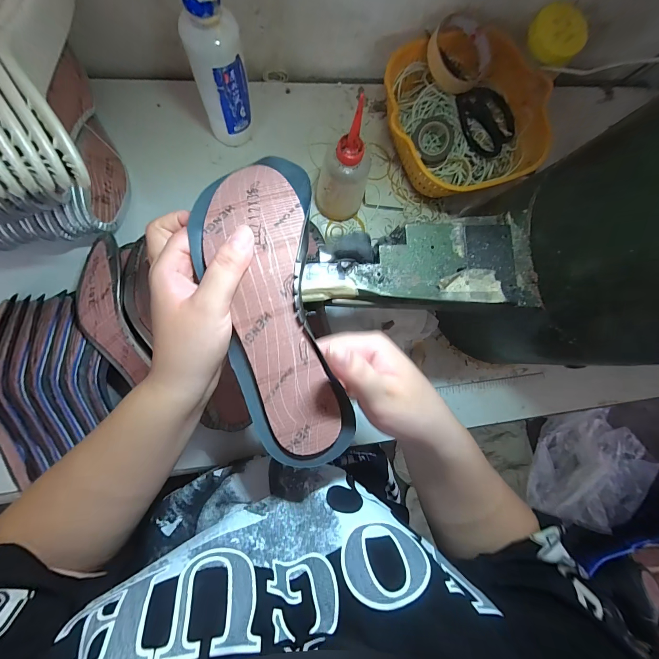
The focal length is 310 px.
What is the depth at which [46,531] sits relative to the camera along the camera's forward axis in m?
0.23

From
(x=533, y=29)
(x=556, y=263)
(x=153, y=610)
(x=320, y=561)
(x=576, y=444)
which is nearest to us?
(x=153, y=610)

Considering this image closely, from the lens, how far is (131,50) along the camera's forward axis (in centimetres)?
39.2

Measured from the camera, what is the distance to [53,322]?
1.158ft

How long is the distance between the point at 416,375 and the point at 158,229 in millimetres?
229

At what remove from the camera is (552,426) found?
1.22 metres

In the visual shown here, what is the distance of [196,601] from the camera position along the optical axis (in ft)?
0.59

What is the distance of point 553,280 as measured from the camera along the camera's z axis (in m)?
0.27

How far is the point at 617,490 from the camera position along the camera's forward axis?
1.18 m

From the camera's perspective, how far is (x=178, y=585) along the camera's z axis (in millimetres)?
185

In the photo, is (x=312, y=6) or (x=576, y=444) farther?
(x=576, y=444)

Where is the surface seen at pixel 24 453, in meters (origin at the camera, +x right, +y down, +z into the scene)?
(-0.335, 0.136, 0.344)

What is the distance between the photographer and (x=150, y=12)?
0.35m

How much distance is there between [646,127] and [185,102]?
0.49m

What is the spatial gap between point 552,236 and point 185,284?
0.959ft

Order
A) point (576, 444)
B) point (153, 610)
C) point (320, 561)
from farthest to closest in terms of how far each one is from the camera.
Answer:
point (576, 444) → point (320, 561) → point (153, 610)

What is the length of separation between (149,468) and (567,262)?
0.36 m

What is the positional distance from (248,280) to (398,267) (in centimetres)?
12.5

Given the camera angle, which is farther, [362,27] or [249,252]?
[362,27]

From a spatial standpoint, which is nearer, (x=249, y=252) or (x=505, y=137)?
(x=249, y=252)

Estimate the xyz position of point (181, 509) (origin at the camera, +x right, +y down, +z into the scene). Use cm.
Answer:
(-14.8, 18.0, 31.4)

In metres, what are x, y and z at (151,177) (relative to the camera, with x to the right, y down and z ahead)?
(-0.233, -0.199, 0.412)

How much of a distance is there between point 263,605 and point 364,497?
10.2 cm
